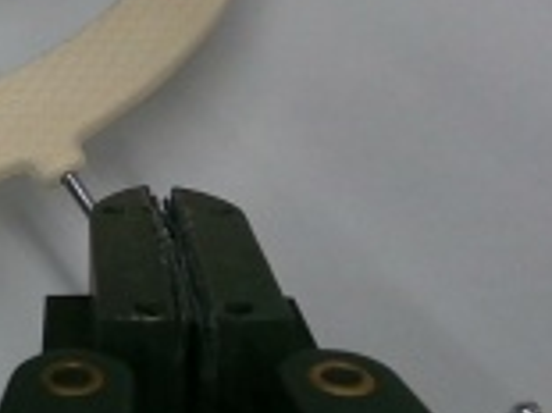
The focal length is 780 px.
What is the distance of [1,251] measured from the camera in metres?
0.13

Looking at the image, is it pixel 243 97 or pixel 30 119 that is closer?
pixel 30 119

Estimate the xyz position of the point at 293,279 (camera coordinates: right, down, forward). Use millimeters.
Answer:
(2, 13, 140)

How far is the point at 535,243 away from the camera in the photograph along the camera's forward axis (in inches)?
5.99

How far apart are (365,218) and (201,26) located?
4.6 centimetres

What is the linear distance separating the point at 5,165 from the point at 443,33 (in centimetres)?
9.5

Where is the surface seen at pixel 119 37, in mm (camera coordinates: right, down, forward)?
(-26, -29, 129)

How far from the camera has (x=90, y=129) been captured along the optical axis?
11.9cm

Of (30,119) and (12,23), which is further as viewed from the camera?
(12,23)

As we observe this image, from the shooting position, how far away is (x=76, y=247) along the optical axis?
135 mm

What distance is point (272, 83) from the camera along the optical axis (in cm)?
15.6

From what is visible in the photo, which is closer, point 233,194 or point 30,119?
point 30,119

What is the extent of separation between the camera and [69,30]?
15.2cm

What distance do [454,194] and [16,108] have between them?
0.08 m

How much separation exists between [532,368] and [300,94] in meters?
0.06

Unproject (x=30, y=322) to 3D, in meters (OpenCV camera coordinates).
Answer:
(-0.042, 0.020, 0.128)

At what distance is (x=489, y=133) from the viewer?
160 millimetres

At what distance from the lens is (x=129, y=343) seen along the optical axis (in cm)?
7.2

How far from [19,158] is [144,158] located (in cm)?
3.2

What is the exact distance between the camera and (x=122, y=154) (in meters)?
0.14
